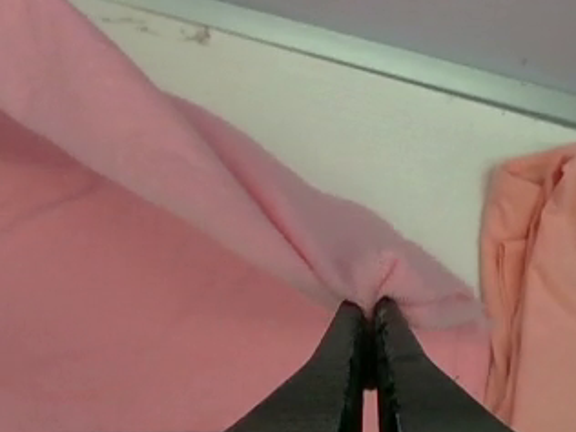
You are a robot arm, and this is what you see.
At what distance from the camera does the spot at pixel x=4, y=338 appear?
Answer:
Roughly 16.1 inches from the viewpoint.
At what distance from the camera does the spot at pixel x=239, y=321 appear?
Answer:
Roughly 16.3 inches from the viewpoint.
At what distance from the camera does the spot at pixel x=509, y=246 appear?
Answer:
Roughly 17.4 inches from the viewpoint.
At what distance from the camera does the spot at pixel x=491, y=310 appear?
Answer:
Roughly 17.3 inches from the viewpoint.
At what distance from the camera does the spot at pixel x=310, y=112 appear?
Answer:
Roughly 18.4 inches from the viewpoint.
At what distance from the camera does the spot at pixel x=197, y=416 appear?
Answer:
Roughly 16.1 inches from the viewpoint.
